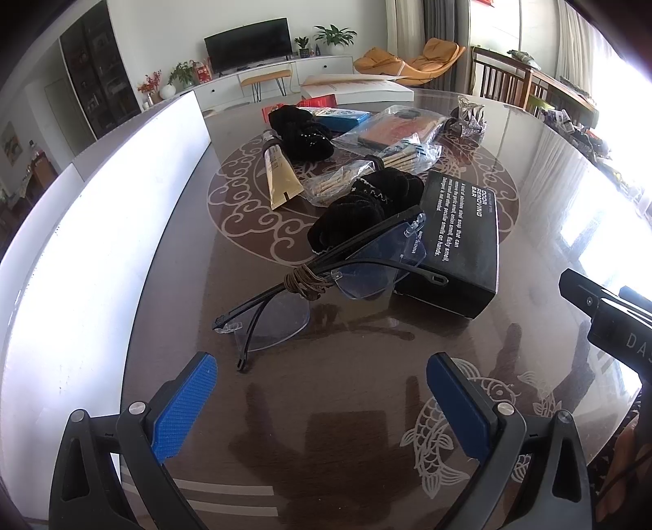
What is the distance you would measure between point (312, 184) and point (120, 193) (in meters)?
0.166

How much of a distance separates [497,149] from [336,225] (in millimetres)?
320

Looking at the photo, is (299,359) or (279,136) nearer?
(299,359)

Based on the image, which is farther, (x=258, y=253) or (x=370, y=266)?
(x=258, y=253)

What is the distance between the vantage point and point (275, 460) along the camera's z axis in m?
0.106

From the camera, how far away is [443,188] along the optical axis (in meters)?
0.156

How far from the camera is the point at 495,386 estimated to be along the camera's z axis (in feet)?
0.365

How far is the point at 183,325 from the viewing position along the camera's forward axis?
0.156 m

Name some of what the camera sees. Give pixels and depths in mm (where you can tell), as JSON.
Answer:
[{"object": "clear bag", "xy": [399, 131]}, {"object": "tan tube", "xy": [279, 177], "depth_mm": 216}, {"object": "dark table", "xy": [326, 449], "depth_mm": 108}, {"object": "brown cord", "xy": [304, 282]}, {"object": "glasses", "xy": [326, 277]}, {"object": "black box", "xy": [461, 241], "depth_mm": 128}]

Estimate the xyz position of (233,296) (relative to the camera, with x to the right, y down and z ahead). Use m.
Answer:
(-0.059, 0.009, 0.165)

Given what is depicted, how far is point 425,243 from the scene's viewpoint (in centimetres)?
12.9

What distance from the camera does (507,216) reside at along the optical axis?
0.184m

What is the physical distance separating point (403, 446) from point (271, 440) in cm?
6.9

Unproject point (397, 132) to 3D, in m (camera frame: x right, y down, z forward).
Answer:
(0.096, -0.183, 0.256)

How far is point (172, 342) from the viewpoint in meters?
0.150

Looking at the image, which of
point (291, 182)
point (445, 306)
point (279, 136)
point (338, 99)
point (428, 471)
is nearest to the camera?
point (428, 471)

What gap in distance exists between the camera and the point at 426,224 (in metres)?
0.137

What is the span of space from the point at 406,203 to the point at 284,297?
10.5 cm
